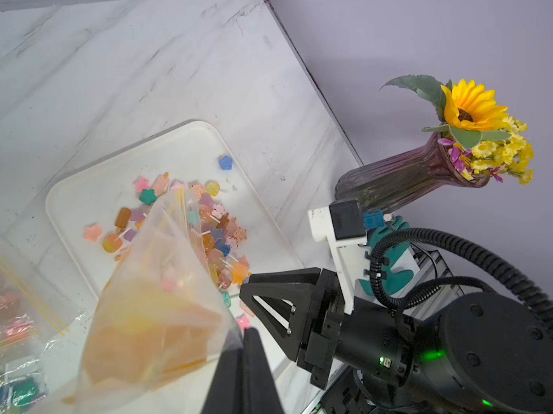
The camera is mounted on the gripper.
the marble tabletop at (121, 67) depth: 0.395 metres
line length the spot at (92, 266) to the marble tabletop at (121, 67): 0.299 metres
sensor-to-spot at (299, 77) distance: 0.583 metres
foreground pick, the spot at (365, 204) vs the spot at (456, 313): The spot at (456, 313)
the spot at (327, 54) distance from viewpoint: 0.615 metres
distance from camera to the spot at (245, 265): 0.414 metres
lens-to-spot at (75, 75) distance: 0.357 metres
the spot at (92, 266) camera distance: 0.315 metres
